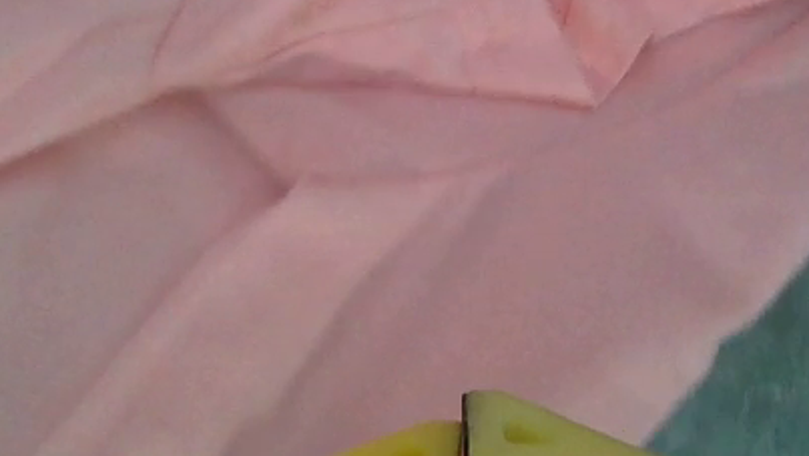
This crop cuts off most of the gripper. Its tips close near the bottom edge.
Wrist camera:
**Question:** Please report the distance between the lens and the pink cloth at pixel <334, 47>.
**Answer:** Looks like 17.2 centimetres.

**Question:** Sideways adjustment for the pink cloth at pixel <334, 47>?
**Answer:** Estimate: 2.8 centimetres left.

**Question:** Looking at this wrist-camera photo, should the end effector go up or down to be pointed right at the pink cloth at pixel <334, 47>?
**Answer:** Direction: up.

